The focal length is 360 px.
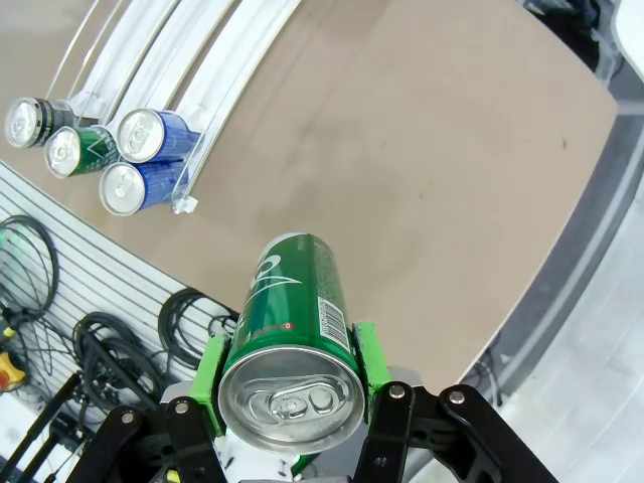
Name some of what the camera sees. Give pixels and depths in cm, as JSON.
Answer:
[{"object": "green can", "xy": [298, 321], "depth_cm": 11.9}, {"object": "bench", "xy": [401, 131], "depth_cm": 43.8}]

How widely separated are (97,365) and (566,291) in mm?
1830

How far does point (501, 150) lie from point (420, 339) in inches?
11.54

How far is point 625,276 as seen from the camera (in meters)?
1.217

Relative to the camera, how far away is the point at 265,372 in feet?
0.364

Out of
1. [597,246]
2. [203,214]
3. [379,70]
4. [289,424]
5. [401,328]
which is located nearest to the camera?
[289,424]

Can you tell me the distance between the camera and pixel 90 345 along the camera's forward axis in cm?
61.2

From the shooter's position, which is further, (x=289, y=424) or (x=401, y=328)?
(x=401, y=328)

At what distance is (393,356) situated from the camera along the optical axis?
518 millimetres

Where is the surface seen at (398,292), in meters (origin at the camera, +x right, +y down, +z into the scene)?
(0.104, 0.058, 0.492)

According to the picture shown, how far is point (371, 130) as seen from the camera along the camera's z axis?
1.431ft

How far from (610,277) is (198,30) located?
5.877 feet

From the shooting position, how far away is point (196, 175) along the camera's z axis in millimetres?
438

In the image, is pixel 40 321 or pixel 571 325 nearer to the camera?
pixel 40 321

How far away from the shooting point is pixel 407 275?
48.6cm

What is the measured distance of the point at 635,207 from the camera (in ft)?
4.288

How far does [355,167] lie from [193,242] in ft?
0.761

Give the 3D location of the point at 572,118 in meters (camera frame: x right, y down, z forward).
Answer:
(0.374, -0.198, 0.434)
